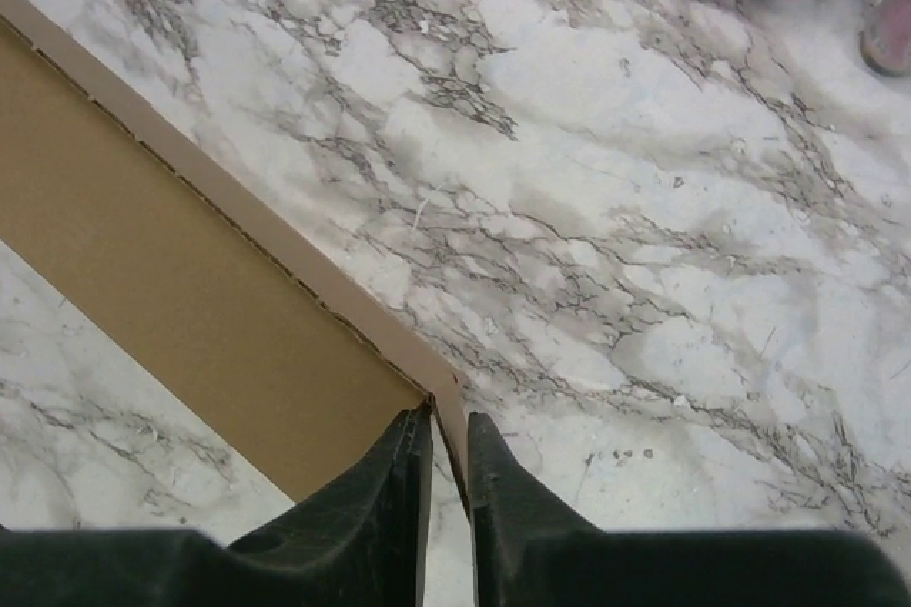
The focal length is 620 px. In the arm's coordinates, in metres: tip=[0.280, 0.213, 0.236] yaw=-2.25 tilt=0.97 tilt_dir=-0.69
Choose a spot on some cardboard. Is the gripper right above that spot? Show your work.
Cardboard: at (36, 136)
Going straight down, the gripper lands at: (461, 415)
Error right in the picture: about -0.129 m
Error up in the picture: about 0.090 m
Picture right, in the arm's axes = (cos(yaw), sin(yaw)) = (cos(-2.25), sin(-2.25)) = (-0.628, -0.778)
Picture up, in the arm's axes = (-sin(yaw), cos(yaw)) = (0.778, -0.628)
Move = error right * picture right + error up * picture up = -0.129 * (-0.628, -0.778) + 0.090 * (0.778, -0.628) = (0.151, 0.044) m
Goal = tip + move = (0.280, 0.213) + (0.151, 0.044) = (0.431, 0.257) m
Length of the move = sqrt(0.151^2 + 0.044^2) = 0.157 m
Lined up (within 0.02 m)? 0.157 >= 0.02, so no
